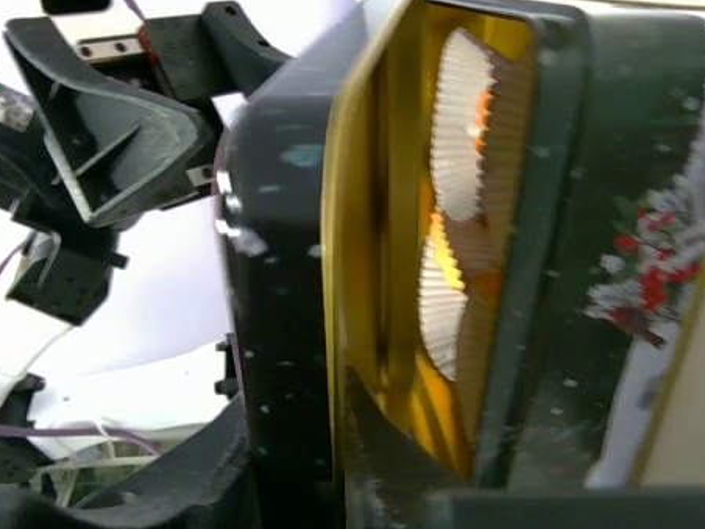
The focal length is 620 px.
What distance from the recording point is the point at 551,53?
13.5cm

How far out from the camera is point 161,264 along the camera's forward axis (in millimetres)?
835

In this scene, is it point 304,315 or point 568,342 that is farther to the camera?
point 568,342

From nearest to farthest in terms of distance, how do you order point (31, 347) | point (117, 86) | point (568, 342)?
point (568, 342), point (117, 86), point (31, 347)

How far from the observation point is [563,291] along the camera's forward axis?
6.16 inches

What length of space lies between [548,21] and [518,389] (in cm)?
9.3

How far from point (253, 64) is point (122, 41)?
0.071m

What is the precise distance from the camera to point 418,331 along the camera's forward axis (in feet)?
1.010

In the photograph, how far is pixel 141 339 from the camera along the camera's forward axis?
870mm

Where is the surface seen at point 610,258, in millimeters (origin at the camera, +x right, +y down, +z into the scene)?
(64, -1, 155)

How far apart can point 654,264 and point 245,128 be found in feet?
0.390

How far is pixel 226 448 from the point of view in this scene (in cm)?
9.3

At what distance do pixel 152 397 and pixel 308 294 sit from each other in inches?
20.60

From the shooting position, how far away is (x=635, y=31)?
0.137 meters

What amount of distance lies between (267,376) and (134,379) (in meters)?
0.526

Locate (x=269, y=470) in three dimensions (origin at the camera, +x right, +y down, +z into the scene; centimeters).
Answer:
(-1.3, 3.2, 9.5)

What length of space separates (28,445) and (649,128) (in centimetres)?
58.0

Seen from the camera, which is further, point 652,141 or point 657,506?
point 652,141

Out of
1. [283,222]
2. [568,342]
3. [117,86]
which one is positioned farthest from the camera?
[117,86]

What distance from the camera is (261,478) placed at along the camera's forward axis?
96 millimetres

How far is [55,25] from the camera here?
0.297m

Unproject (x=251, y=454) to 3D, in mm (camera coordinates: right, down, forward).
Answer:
(-16, 30, 95)

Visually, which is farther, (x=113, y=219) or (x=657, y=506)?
(x=113, y=219)
